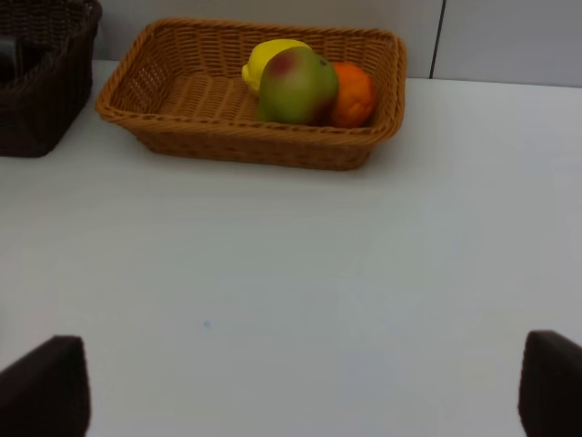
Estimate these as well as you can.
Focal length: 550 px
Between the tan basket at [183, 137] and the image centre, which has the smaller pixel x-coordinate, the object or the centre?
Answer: the object
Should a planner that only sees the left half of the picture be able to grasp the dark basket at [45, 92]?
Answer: yes
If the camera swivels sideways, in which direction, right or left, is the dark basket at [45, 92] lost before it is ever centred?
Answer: right
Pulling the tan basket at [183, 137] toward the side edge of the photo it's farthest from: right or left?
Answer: right
